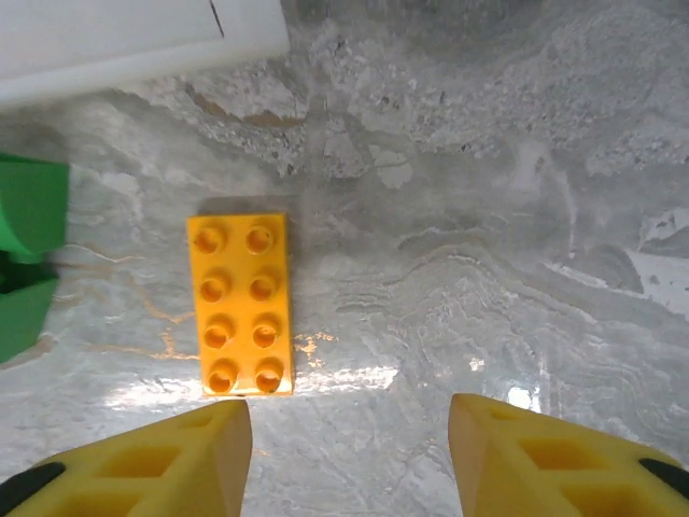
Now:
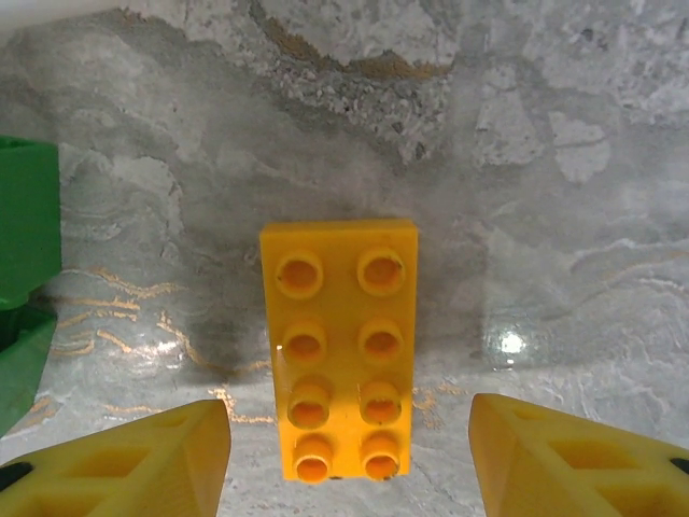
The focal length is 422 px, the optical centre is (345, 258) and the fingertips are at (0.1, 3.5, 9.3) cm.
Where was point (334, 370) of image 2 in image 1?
[234, 310]
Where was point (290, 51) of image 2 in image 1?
[208, 110]
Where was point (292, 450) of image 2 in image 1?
[208, 371]
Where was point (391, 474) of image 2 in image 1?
[275, 388]
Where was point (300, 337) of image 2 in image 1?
[211, 286]
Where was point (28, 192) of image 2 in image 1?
[49, 191]
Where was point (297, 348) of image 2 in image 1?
[208, 291]
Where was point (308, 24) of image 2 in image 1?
[219, 96]
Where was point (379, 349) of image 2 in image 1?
[262, 295]
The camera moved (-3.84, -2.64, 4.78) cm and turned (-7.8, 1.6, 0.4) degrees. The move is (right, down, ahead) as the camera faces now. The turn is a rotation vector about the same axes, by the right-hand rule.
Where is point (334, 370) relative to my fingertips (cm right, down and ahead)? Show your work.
In image 1: (234, 310)
Lens distortion: small
With the camera's turn undone = (234, 310) rotated by (7.8, -1.6, -0.4) degrees = (222, 253)
Disparity in y = 253 - 370 = -117 px
Pixels from centre = 253 - 258 = -5 px
Depth = (focal length * move down - pixels from centre * move ahead) / disparity = (422 * (-2.64) - (-5) * 4.78) / (-117) = (-1114.08 - (-23.9)) / (-117) = -1090.18 / (-117) = 9.3 cm
Right of the camera = (x - centre x) * depth / focal length = (334 - 345) * 9.3 / 422 = -0.2 cm
Down from the camera = (y - centre y) * depth / focal length = (370 - 258) * 9.3 / 422 = 2.5 cm
From the fingertips = (right, down, depth) - fingertips = (-0.2, 2.5, 9.3) - (0.1, 3.5, 9.3) = (-0.3, -1.0, 0.0) cm
Between the fingers? yes
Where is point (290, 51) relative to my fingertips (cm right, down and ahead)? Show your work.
In image 1: (208, 110)
Lens distortion: small
With the camera's turn undone = (208, 110) rotated by (7.8, -1.6, -0.4) degrees = (185, 41)
Disparity in x = 185 - 290 = -105 px
Pixels from centre = 185 - 345 = -160 px
Depth = (focal length * move right - pixels from centre * move ahead) / disparity = (422 * (-3.84) - (-160) * 4.78) / (-105) = (-1620.48 - (-764.8)) / (-105) = -855.68 / (-105) = 8.1 cm
Right of the camera = (x - centre x) * depth / focal length = (290 - 345) * 8.1 / 422 = -1.1 cm
Down from the camera = (y - centre y) * depth / focal length = (51 - 258) * 8.1 / 422 = -4.0 cm
From the fingertips = (right, down, depth) - fingertips = (-1.1, -4.0, 8.1) - (0.1, 3.5, 9.3) = (-1.2, -7.5, -1.2) cm
Between the fingers? no
